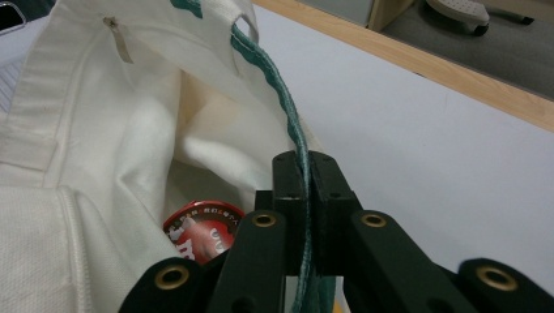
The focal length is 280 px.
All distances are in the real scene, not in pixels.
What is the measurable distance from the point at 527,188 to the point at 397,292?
0.319 metres

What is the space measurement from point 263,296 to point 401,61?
464 mm

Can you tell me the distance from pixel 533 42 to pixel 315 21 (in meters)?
1.652

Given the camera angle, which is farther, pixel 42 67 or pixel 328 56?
pixel 328 56

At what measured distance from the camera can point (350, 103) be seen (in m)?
0.348

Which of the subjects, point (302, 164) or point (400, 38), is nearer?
point (302, 164)

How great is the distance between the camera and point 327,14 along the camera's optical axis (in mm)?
519

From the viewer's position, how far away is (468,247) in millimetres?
241

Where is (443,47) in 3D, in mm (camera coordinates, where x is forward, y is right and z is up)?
(1464, 873, 571)

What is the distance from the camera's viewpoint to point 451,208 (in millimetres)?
263

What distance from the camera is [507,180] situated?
0.921 ft

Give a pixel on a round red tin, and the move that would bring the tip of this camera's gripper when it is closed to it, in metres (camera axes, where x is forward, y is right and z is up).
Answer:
(199,231), offset (0.059, -0.055, -0.037)

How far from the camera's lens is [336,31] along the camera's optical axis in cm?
48.4

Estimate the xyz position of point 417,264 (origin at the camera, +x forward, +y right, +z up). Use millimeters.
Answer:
(56, 28, -21)

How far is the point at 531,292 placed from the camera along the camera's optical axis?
0.170ft

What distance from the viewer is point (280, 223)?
71 mm

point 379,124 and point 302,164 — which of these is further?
point 379,124

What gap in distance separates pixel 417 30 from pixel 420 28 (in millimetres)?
32
